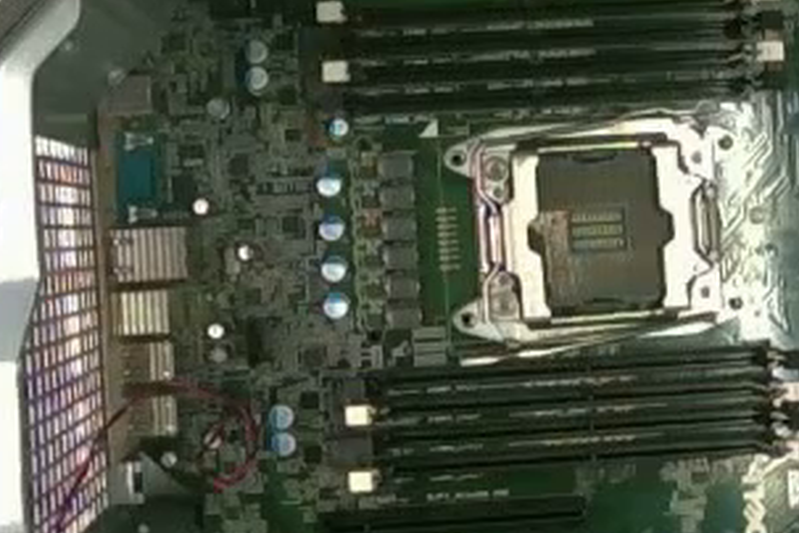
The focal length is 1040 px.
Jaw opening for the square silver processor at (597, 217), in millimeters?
About 84 mm
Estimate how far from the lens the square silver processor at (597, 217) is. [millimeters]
About 360 mm
